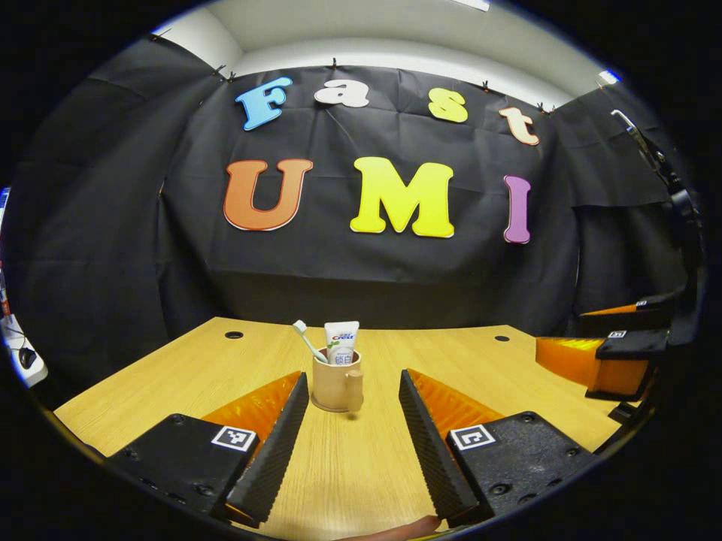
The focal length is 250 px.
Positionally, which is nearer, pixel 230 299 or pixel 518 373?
pixel 518 373

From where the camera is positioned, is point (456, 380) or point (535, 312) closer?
point (456, 380)

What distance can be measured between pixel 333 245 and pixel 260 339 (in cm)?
36.3

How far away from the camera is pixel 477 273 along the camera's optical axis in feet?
2.450

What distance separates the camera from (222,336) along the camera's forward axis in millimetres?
526

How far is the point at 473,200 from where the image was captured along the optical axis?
0.744m

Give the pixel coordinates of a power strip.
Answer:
[22, 360]

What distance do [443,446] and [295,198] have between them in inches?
29.13

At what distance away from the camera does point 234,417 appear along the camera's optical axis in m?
0.081

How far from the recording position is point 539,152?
2.376 ft

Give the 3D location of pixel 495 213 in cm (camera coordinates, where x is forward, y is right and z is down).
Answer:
(74.1, 47.7, -23.5)

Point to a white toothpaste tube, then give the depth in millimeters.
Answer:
(341, 341), 306 millimeters

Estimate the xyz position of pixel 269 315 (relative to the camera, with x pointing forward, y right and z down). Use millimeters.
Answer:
(698, -284, 159)

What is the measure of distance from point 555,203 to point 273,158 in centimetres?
111.6

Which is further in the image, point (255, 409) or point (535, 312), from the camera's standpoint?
point (535, 312)

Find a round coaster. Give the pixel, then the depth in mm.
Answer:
(330, 409), 303 mm

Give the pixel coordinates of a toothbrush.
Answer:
[301, 330]

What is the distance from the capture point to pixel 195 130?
0.603m

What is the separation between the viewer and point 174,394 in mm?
248

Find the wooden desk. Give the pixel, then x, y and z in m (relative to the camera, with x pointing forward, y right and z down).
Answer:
[180, 376], at (0.301, -0.325, 0.214)

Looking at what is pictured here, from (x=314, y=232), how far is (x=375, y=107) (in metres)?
0.603

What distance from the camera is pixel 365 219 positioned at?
0.710 meters
